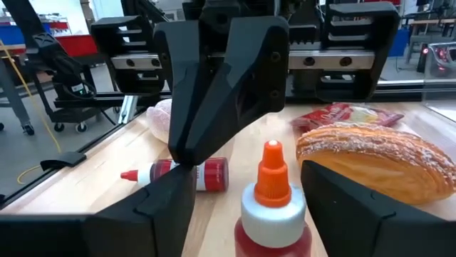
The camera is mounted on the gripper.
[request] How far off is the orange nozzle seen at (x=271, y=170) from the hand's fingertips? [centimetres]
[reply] 2.3cm.
